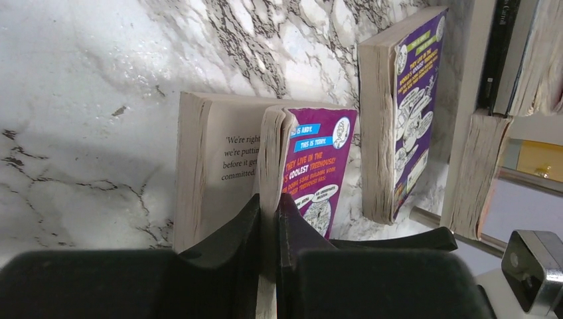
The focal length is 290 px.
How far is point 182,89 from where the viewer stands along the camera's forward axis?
0.14 meters

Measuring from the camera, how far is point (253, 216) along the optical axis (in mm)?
109

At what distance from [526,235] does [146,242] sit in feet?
0.78

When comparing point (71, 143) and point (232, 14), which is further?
point (232, 14)

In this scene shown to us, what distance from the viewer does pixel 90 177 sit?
0.12 m

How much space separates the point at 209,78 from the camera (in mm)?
146

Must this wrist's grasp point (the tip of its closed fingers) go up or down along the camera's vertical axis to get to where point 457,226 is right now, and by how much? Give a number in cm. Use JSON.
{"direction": "down", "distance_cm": 7.1}

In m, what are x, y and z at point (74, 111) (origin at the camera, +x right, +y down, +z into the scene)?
(-0.081, -0.020, 0.110)

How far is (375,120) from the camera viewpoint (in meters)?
0.25

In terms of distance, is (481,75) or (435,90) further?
(435,90)

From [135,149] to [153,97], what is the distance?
25 mm

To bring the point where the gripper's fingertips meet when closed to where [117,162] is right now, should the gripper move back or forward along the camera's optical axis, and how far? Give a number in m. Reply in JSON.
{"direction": "back", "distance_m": 0.022}

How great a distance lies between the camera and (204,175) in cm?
13.8

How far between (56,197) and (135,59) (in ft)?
0.21

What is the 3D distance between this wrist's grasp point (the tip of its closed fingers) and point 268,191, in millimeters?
22

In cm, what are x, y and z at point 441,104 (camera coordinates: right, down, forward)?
(23.1, -8.6, 41.8)

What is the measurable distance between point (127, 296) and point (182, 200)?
0.12 meters

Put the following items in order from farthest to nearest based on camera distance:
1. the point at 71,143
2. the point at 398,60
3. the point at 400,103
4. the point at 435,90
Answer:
1. the point at 435,90
2. the point at 400,103
3. the point at 398,60
4. the point at 71,143

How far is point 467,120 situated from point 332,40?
0.20 meters

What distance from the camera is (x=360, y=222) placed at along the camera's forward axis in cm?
34.1

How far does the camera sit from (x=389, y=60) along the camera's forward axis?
0.713 ft

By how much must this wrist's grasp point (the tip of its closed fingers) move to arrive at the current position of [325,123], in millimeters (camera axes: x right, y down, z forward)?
(34, -43, 34)

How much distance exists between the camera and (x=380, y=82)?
230mm

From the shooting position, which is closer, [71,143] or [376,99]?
[71,143]

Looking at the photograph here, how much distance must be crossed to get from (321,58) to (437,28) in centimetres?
15.1

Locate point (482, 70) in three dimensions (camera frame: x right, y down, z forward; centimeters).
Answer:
(19.0, -8.9, 27.3)

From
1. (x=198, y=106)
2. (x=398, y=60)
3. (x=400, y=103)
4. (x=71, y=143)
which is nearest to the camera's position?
(x=71, y=143)
